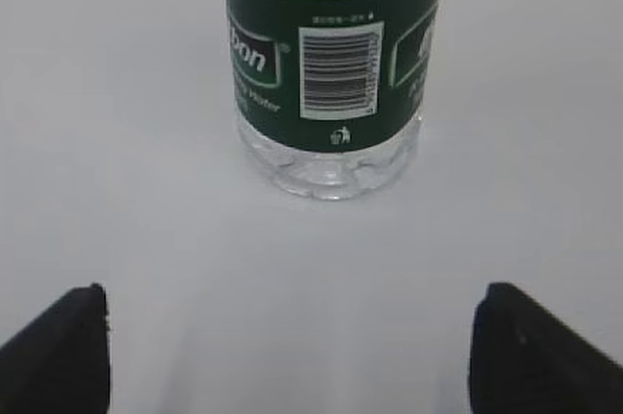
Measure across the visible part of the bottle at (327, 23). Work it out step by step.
Real span ≈ 5.5 cm
Opposite edges: (229, 23), (433, 23)
Span in pixels = 433 - 229 = 204 px
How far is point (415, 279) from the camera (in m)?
0.202
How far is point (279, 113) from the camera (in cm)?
19.7
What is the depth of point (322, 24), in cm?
17.2
